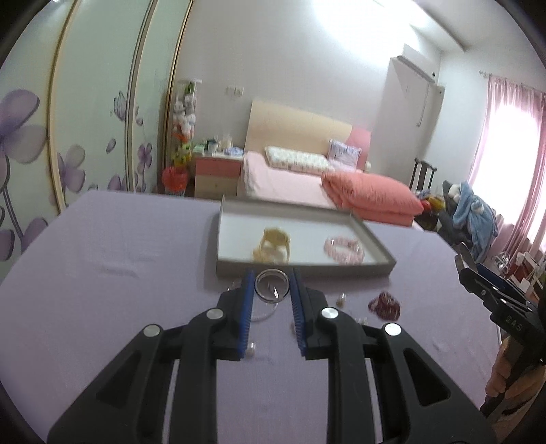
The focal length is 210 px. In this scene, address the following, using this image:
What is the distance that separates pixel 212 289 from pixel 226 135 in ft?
6.96

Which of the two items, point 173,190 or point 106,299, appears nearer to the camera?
point 106,299

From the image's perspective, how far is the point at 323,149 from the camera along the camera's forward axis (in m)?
2.25

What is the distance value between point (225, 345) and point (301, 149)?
234.5 centimetres

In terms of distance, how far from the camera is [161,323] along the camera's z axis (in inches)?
7.90

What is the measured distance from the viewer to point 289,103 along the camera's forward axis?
6.559 ft

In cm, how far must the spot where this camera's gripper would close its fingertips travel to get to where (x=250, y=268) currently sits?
16.2

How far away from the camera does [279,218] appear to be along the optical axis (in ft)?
1.56

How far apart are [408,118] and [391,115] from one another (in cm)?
33.6

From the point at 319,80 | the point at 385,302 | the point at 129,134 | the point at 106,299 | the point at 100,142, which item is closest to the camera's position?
the point at 106,299

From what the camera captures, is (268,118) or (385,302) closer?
(385,302)

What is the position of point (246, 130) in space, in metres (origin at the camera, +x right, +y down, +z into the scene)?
(-0.278, -0.992, 2.091)

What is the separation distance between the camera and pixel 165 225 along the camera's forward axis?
0.36m

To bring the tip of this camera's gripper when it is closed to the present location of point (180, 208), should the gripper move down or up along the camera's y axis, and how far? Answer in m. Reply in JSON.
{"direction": "up", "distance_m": 0.067}

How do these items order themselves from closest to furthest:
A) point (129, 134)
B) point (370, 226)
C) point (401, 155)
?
point (370, 226)
point (129, 134)
point (401, 155)

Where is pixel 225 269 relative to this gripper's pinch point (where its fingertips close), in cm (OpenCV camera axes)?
(-6.6, 3.0, 15.3)

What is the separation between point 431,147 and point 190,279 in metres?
3.49

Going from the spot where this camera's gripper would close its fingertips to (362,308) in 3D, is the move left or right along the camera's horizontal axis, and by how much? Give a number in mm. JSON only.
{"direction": "right", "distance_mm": 141}

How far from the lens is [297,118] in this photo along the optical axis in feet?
6.72

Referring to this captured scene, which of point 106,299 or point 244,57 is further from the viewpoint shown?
point 244,57

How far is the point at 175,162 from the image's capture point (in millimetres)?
1932

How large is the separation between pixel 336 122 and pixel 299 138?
49.7cm

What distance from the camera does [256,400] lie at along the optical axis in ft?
0.50

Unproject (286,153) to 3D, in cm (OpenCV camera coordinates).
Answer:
(14.3, -68.9, 201.2)

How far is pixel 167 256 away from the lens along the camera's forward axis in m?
0.30

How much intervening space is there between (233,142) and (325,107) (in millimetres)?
1115

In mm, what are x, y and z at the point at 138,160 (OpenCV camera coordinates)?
(-1068, -496, 1370)
